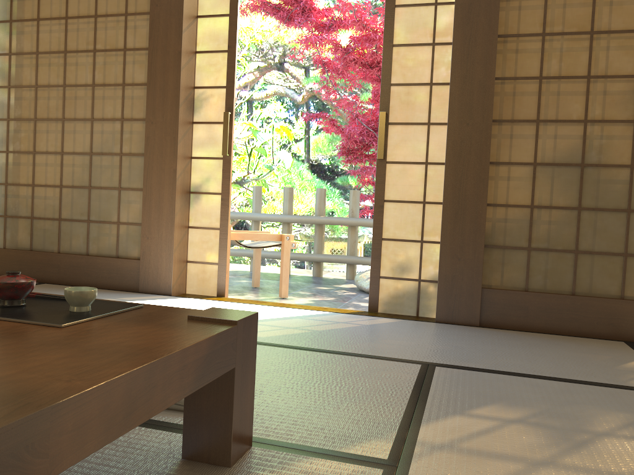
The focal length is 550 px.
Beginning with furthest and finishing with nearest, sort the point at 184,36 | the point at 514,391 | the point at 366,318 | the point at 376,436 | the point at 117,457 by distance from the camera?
1. the point at 184,36
2. the point at 366,318
3. the point at 514,391
4. the point at 376,436
5. the point at 117,457

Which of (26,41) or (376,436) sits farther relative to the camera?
(26,41)

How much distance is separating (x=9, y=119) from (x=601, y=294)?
14.2 ft

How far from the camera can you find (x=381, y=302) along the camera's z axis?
360 centimetres

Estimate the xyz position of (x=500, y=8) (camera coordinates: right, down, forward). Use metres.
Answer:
(1.09, -1.36, 3.25)

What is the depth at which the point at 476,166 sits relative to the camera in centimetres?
322

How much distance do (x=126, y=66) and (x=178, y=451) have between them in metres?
3.29

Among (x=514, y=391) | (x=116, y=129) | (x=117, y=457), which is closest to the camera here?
(x=117, y=457)

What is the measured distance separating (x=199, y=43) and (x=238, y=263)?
6241mm

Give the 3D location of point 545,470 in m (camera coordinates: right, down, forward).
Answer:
(0.57, 0.58, 1.36)

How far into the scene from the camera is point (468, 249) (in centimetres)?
324

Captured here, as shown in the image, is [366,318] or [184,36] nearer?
[366,318]

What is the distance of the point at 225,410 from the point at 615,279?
2.65 m

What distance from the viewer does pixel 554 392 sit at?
2.01 meters

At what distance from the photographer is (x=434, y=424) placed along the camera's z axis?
5.36 ft

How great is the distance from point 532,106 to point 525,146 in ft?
0.76

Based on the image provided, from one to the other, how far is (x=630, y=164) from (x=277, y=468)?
2.74 metres

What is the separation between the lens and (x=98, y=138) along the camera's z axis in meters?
4.03

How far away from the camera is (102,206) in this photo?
13.2 feet

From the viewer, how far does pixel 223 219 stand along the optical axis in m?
3.88

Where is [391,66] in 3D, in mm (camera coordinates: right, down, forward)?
(480, -1101, 3530)

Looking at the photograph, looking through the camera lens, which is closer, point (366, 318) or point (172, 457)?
point (172, 457)

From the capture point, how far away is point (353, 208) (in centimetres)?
625
